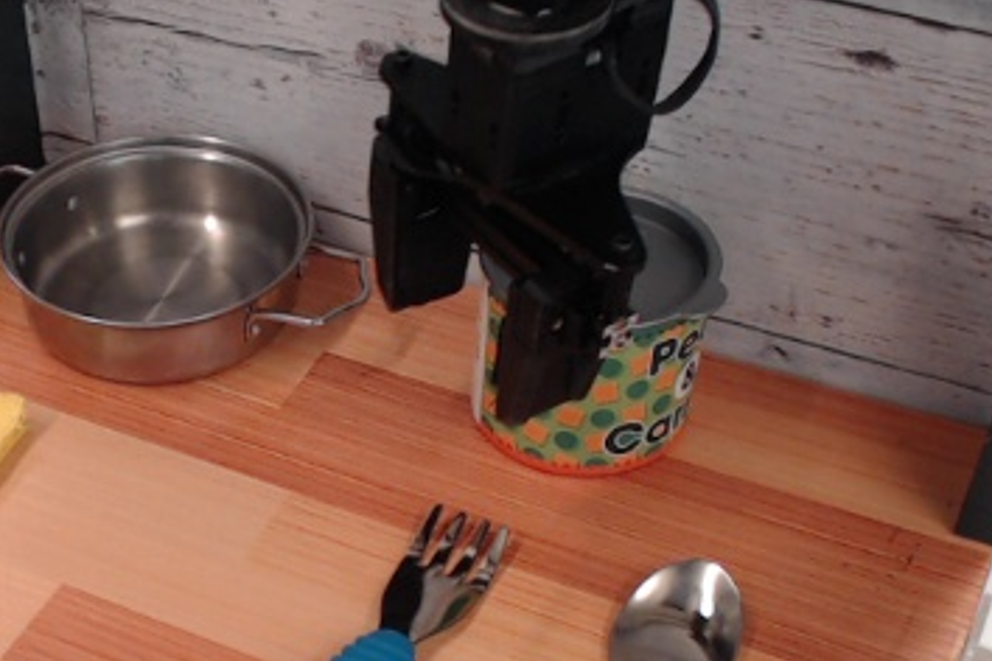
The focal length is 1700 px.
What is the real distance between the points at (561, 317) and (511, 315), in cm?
1.4
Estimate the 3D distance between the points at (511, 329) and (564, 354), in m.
0.022
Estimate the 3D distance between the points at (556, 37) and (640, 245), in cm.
5.2
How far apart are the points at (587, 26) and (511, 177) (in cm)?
4.2
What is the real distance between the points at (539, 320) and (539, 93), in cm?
5.3
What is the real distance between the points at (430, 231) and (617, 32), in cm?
8.9
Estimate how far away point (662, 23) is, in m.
0.403
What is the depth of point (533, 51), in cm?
38.6
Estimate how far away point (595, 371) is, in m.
0.442
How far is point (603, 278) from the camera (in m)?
0.403
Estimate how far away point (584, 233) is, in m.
0.401
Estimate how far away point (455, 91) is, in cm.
41.3
